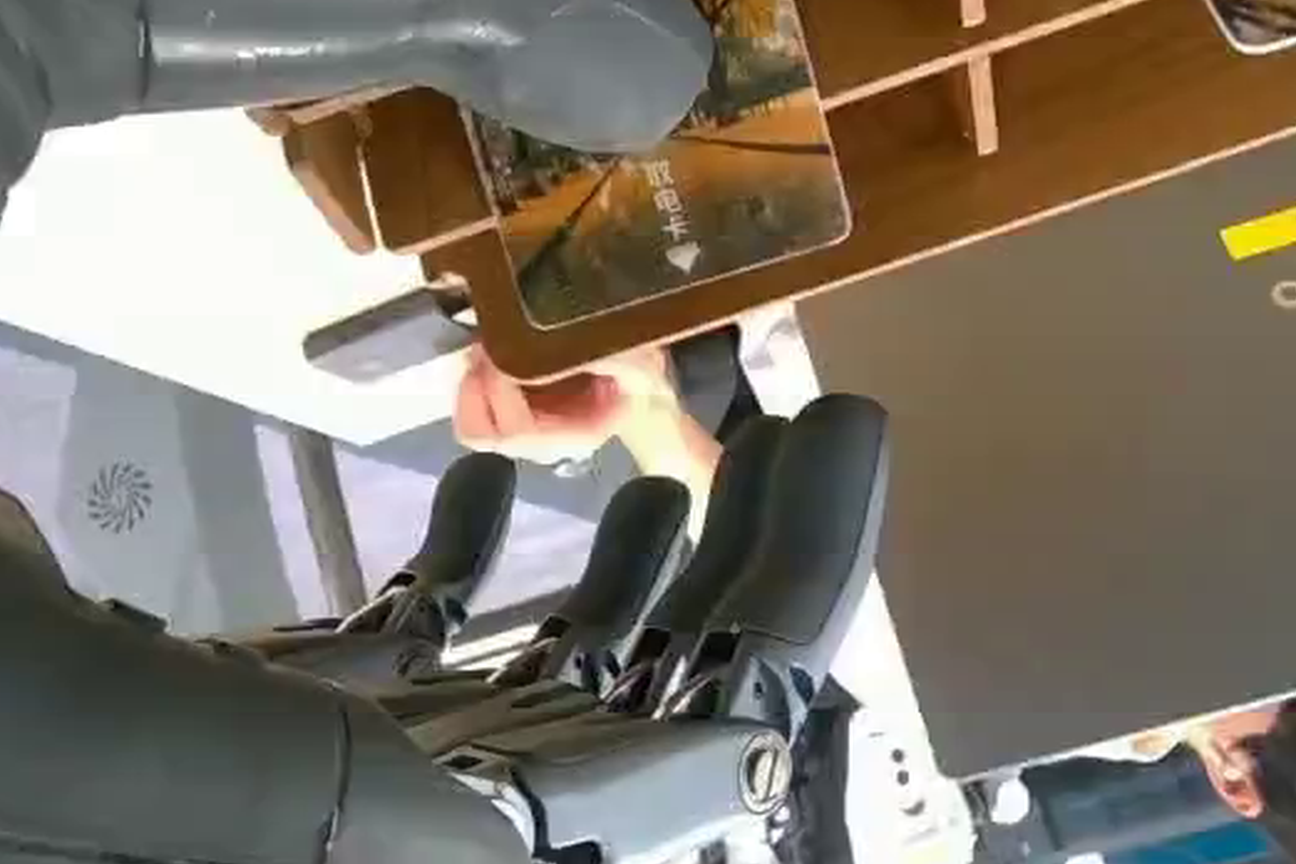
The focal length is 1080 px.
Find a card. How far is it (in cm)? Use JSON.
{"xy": [626, 227], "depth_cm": 16.8}
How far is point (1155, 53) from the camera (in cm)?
18.2
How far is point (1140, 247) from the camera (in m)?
0.355
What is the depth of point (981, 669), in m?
0.324
